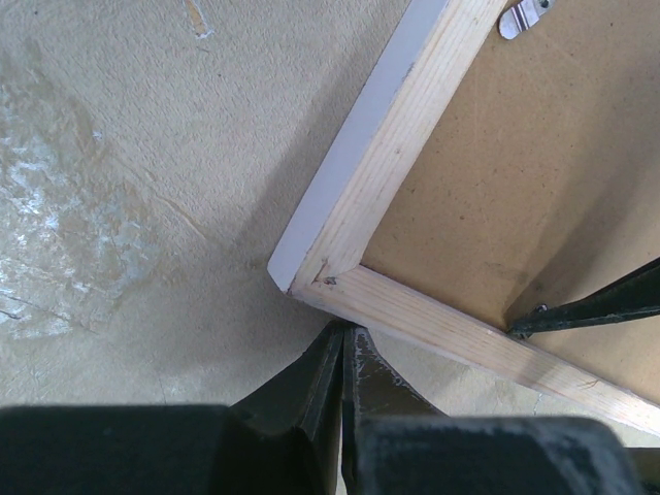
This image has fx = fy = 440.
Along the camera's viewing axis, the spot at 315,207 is 0.121 meters out.
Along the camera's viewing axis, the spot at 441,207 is 0.137 meters out.
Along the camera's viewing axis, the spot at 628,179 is 0.164 meters out.
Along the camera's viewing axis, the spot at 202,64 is 0.110 meters out.
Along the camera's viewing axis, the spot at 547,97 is 0.137 meters out.
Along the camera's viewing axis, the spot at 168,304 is 0.127 meters out.
